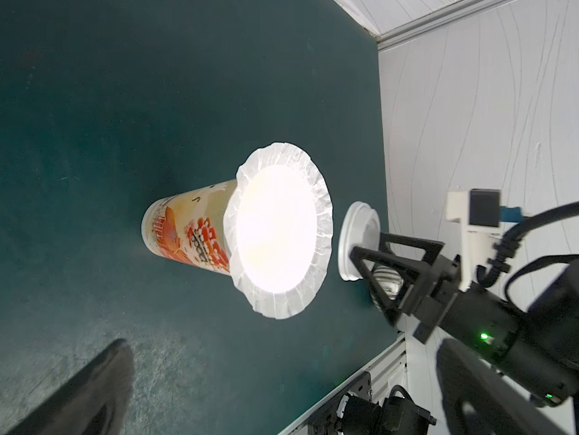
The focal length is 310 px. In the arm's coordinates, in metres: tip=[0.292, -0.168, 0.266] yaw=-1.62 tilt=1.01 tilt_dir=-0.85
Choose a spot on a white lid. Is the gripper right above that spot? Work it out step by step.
White lid: pixel (278, 213)
Going straight down, the gripper lands at: (60, 288)
Offset right in the picture ~ 0.082 m
Offset up in the picture ~ 0.054 m
Picture right, in the arm's axes = (cos(yaw), sin(yaw)) = (cos(-1.62), sin(-1.62)) = (-0.049, -0.999)
Picture up, in the arm's axes = (-sin(yaw), cos(yaw)) = (0.999, -0.049)
Move = offset right * picture right + offset up * picture up = 0.082 * (-0.049, -0.999) + 0.054 * (0.999, -0.049) = (0.050, -0.085) m
Goal = tip + move = (0.292, -0.168) + (0.050, -0.085) = (0.342, -0.253) m
Length of the move = sqrt(0.050**2 + (-0.085)**2) = 0.099 m
Lined up (within 0.02 m)? 0.099 >= 0.02, so no
